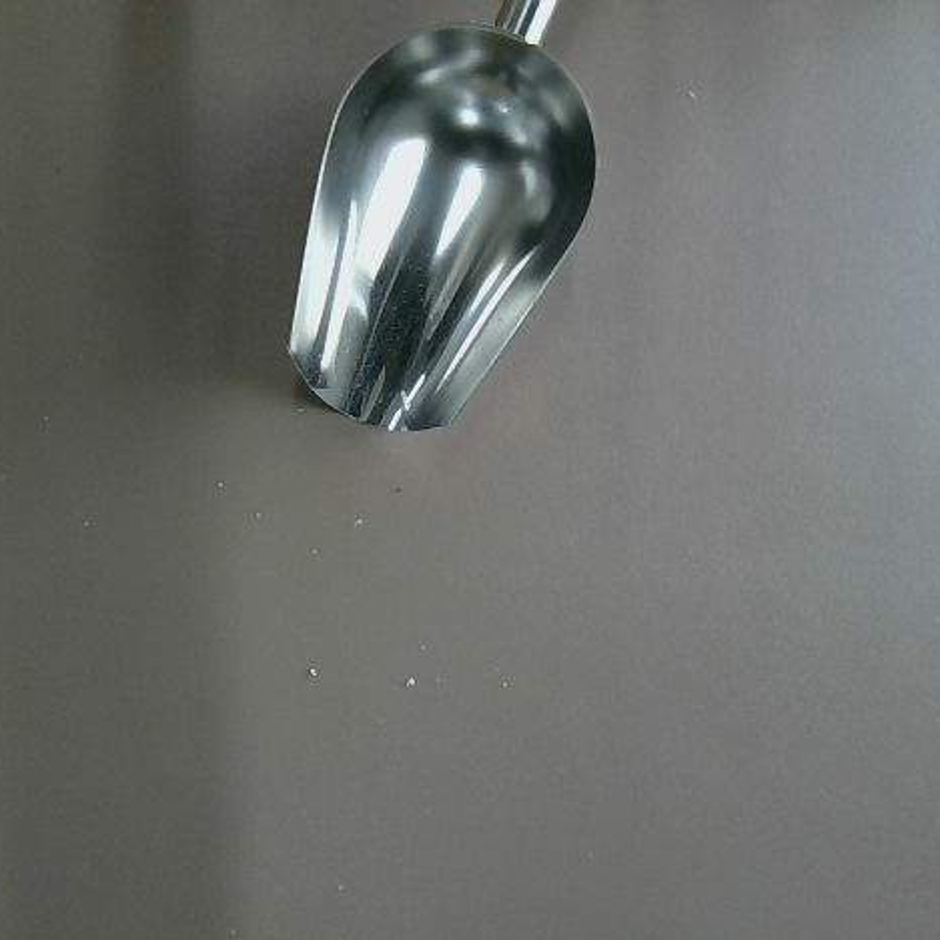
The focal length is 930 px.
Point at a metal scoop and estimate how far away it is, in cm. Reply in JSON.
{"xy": [445, 241], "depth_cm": 34.8}
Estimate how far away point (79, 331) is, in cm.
36.2
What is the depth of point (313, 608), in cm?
37.0
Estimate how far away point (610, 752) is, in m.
0.379
